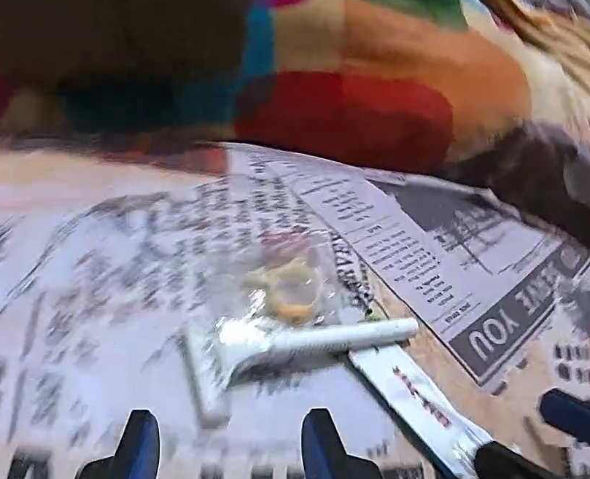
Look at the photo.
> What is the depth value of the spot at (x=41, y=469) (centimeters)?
12.5 cm.
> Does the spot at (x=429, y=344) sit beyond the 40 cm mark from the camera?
No.
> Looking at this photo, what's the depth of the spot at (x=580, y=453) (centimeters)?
18.5 cm.
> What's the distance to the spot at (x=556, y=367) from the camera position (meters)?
0.219 m.
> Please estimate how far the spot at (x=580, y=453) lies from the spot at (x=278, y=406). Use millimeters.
172 mm.
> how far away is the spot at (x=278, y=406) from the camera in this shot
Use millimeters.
166 mm.
